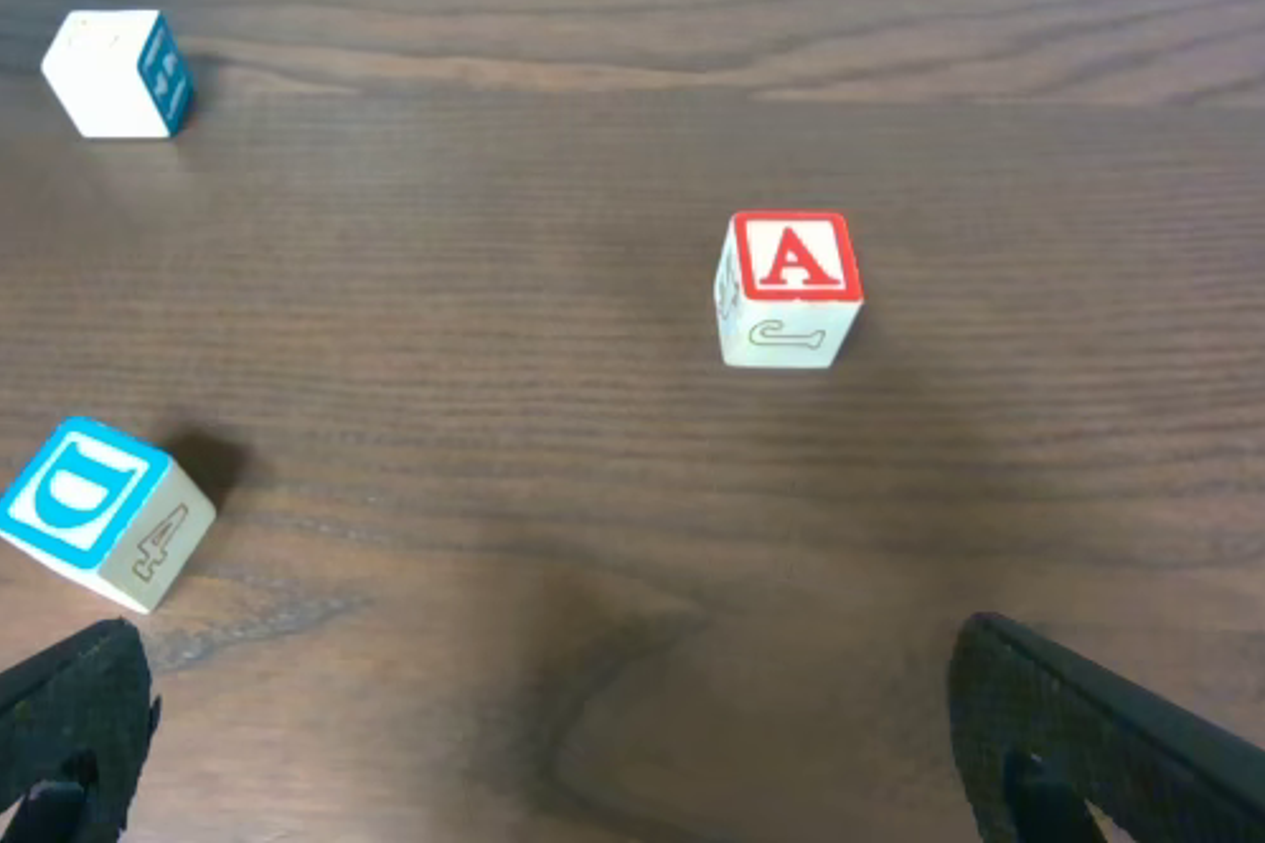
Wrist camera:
Edge to edge, the block at (105,514) spans thirty-nine millimetres.
Looking through the camera, the cube at (113,64) is about two hundred fifty-two millimetres away.
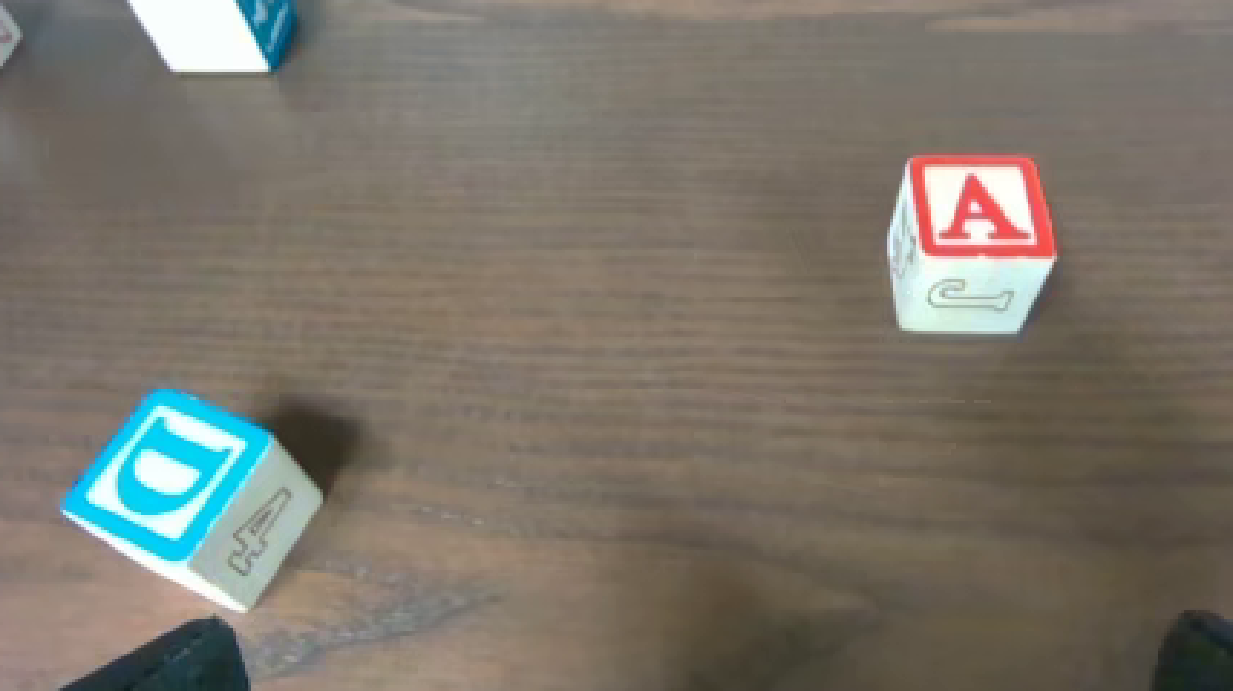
Edge to edge, the cube at (972,251) spans thirty-seven millimetres.
Looking through the camera, the block at (197,499) is about one hundred seventy-four millimetres away.
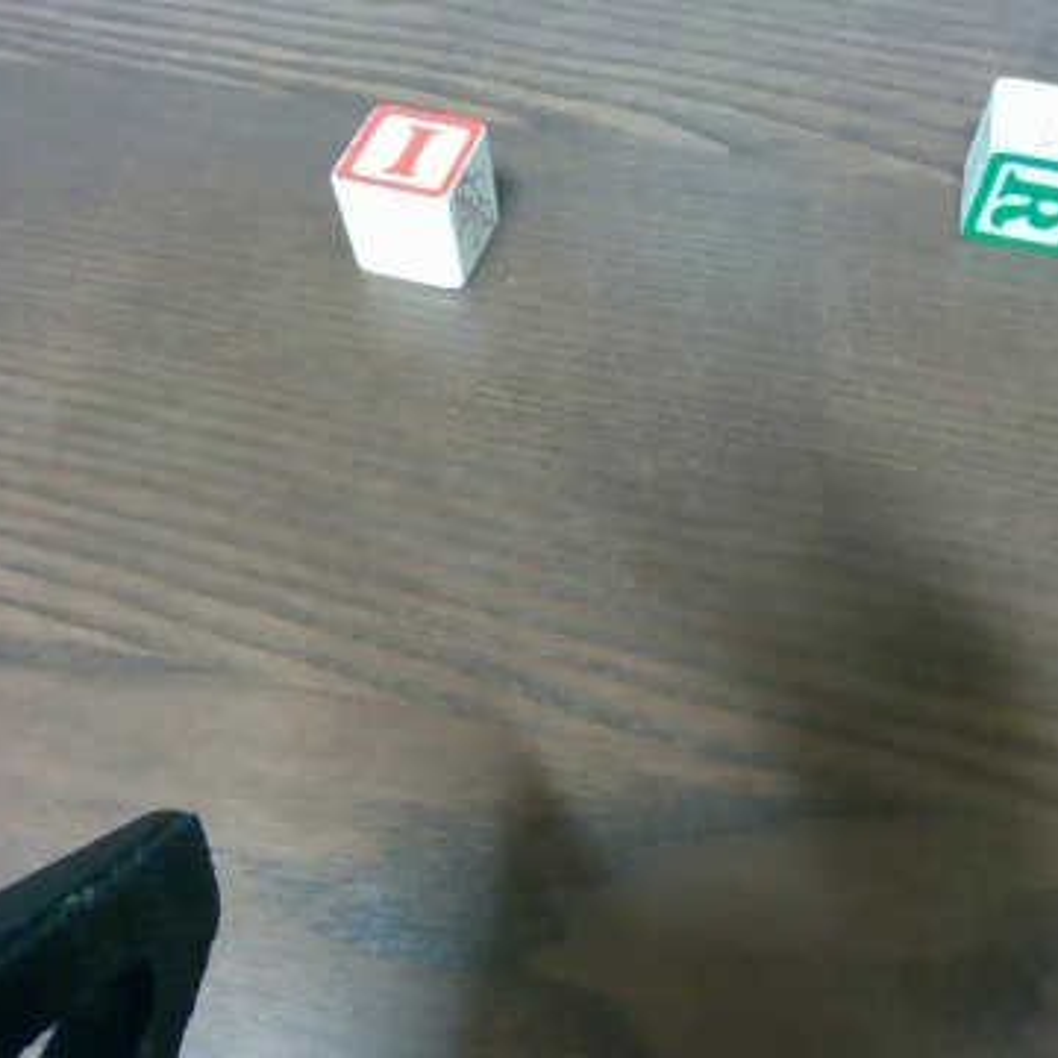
Looking through the camera, the cube at (1035,171) is about two hundred forty-one millimetres away.
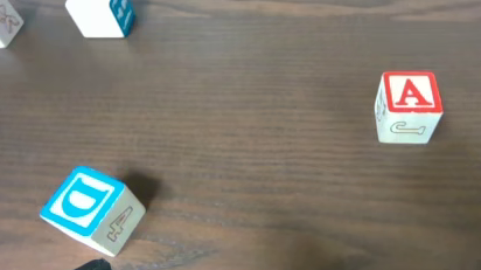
Looking through the camera, the block at (95,210) is about one hundred seventy-four millimetres away.
